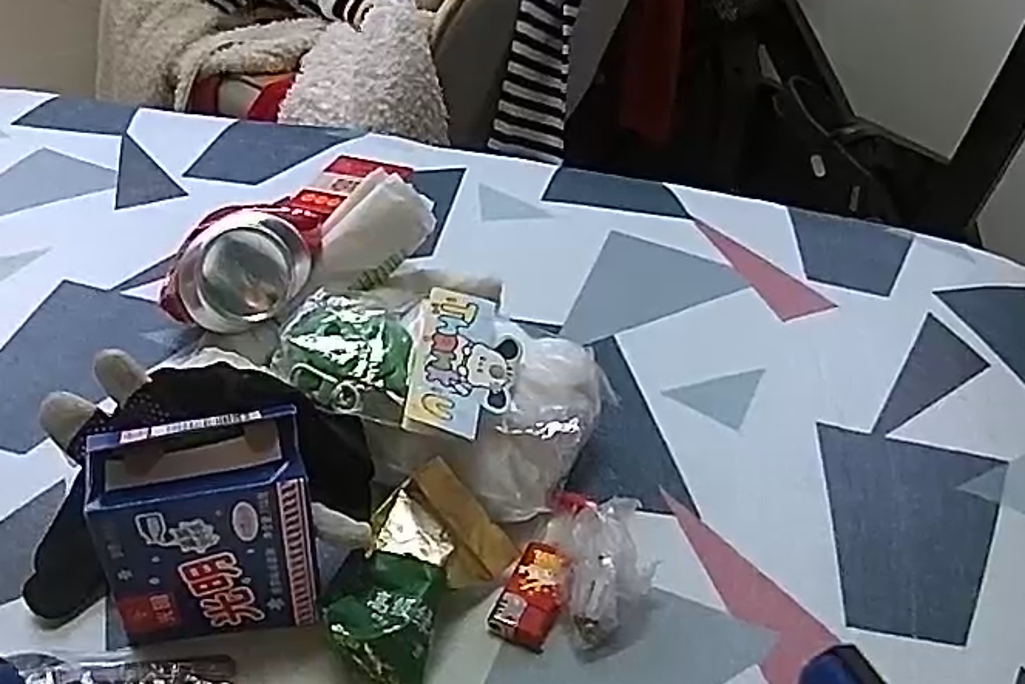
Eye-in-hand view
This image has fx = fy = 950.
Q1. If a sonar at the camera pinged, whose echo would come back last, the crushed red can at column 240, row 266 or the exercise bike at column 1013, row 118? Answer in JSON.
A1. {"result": "the exercise bike"}

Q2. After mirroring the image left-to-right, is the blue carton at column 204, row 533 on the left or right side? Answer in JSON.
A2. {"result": "right"}

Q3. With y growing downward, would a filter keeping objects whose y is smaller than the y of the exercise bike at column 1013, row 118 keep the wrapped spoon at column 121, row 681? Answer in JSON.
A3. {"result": "no"}

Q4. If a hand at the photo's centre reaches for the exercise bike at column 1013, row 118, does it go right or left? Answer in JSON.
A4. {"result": "right"}

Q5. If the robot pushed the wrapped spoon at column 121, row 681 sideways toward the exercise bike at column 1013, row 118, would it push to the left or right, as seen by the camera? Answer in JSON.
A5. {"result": "right"}

